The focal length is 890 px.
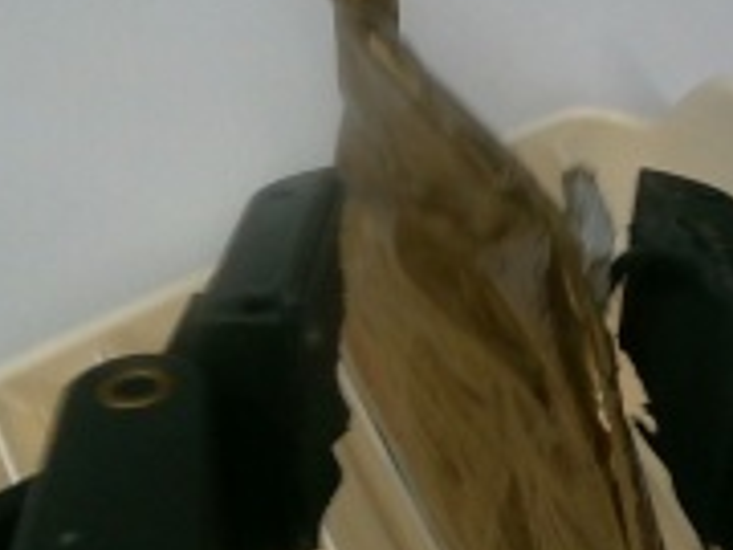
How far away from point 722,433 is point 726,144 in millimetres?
171

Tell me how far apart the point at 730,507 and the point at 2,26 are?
29.0 cm

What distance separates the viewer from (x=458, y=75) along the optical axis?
312mm

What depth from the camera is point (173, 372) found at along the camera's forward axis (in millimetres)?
74

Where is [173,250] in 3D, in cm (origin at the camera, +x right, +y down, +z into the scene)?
(-6.1, -0.8, 28.3)

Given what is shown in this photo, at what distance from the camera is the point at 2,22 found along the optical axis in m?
0.299

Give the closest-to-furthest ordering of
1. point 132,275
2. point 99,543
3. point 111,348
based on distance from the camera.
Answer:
point 99,543 < point 111,348 < point 132,275

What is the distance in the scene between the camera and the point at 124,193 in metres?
0.287

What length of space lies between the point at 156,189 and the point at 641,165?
15.2 centimetres

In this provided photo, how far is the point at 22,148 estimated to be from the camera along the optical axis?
288mm

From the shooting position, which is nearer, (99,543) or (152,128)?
(99,543)

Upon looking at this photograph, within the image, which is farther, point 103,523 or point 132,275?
point 132,275

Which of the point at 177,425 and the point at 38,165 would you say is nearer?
the point at 177,425

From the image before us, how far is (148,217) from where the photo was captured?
0.286 metres

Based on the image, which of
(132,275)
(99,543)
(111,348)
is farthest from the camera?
(132,275)

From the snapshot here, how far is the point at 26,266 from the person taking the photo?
27.7 centimetres

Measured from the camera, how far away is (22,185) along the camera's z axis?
28.4cm

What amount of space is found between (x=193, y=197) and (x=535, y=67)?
0.131 meters

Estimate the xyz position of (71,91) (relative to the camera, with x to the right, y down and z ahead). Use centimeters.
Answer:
(-9.8, -6.2, 29.5)

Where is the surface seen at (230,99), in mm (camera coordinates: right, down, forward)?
(-46, -60, 301)

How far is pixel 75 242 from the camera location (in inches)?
11.06

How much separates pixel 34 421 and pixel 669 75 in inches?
9.66

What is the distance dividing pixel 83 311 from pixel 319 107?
0.334 ft
